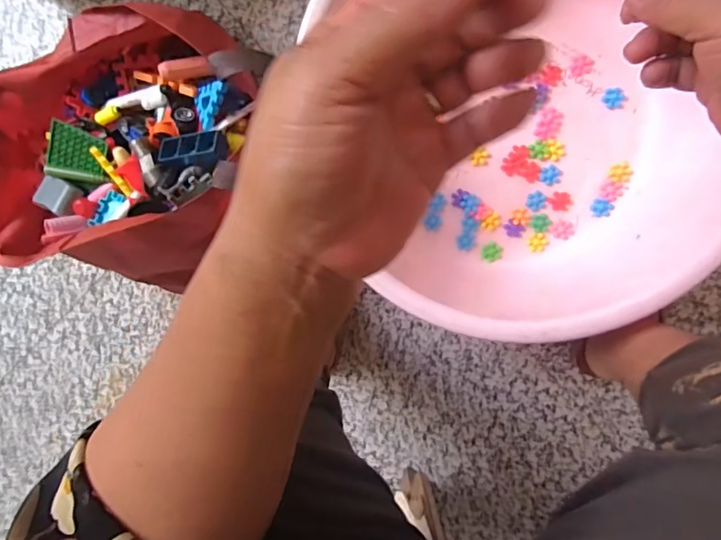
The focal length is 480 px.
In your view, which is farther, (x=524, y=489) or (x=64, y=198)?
(x=524, y=489)

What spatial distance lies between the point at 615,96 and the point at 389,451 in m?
0.59

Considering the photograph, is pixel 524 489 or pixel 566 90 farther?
pixel 524 489

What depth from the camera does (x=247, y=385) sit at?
18.3cm

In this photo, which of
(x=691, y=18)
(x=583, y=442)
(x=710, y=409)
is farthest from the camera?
(x=583, y=442)

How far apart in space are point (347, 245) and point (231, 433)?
0.301 feet

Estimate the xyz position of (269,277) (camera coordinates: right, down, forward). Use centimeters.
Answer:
(-3.2, 0.2, 16.5)

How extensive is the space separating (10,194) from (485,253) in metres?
0.60

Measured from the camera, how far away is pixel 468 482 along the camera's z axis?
0.72 meters

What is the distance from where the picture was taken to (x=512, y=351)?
2.242 feet

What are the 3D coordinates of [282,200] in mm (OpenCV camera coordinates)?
(-24, -22, 147)

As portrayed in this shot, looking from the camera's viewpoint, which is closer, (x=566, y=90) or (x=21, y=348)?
(x=566, y=90)

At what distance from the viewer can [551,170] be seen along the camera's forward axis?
0.64m

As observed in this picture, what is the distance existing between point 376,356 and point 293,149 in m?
0.60

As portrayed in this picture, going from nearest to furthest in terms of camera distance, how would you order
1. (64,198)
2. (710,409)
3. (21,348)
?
1. (710,409)
2. (64,198)
3. (21,348)

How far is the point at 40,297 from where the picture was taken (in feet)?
2.62

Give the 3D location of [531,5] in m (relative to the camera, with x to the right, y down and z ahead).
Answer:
(0.054, -0.084, 0.150)

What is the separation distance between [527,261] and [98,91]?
1.846ft

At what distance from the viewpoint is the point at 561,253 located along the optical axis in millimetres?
652

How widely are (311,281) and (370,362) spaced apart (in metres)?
0.57

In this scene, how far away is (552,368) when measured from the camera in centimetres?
67.9

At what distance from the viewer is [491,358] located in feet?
2.26

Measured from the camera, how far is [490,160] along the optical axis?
2.118 feet
